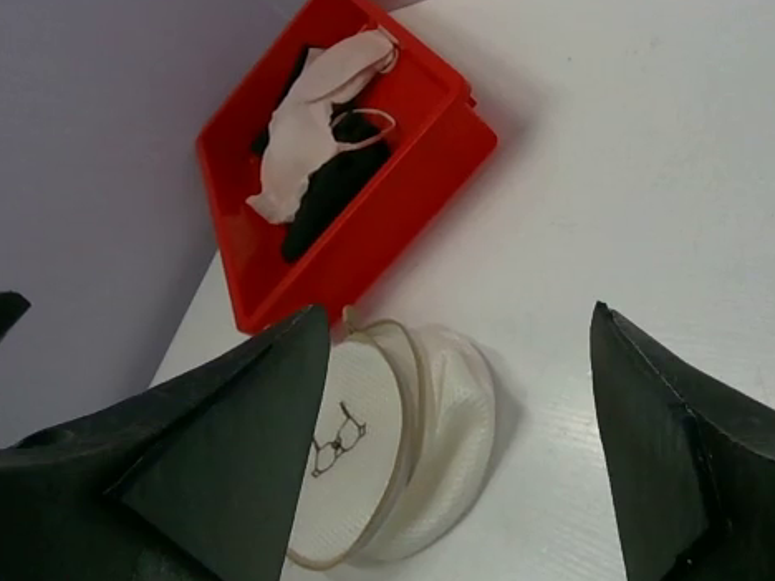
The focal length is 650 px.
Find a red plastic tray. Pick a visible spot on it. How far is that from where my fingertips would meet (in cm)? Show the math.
Where the fingertips would meet: pixel (456, 320), depth ≈ 14.9 cm
Red plastic tray: pixel (439, 139), depth ≈ 54.2 cm
Ahead = object depth - fingertip depth = 54.2 - 14.9 = 39.3 cm
Right of the fingertips ≈ -2.8 cm
Down from the fingertips ≈ -10.1 cm
Straight-line distance = √(ahead² + right² + down²) = √(39.3² + (-2.8)² + (-10.1)²) = 40.7 cm
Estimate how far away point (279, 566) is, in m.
0.114
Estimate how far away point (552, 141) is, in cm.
54.5
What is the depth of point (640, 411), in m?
0.101
